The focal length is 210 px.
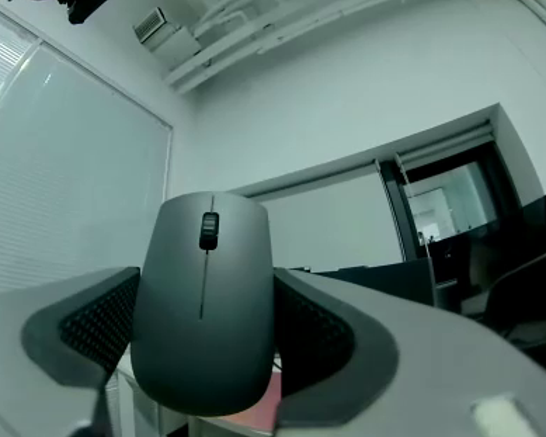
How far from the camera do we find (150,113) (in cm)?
124.1

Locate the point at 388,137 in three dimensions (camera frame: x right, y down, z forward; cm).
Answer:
(66.2, -41.5, 112.9)

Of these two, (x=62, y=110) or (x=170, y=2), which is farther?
(x=170, y=2)

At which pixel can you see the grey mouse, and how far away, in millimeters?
[204,299], 92 millimeters

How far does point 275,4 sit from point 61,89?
169.2 cm

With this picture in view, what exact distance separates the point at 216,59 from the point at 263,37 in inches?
16.84

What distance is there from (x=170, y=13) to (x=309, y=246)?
242.4cm

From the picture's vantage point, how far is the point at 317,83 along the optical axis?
1354 millimetres

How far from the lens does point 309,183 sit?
1412 mm

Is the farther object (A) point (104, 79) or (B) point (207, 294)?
(A) point (104, 79)

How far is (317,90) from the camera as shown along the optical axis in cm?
134.3

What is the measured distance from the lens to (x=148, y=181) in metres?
1.208

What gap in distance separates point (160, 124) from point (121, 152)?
47.9cm

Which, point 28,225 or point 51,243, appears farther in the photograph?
point 51,243

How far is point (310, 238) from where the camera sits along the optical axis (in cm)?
134.9

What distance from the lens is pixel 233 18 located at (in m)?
1.148

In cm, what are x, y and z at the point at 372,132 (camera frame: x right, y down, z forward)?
(59.1, -45.5, 116.3)

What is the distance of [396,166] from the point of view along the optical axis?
129.7 centimetres
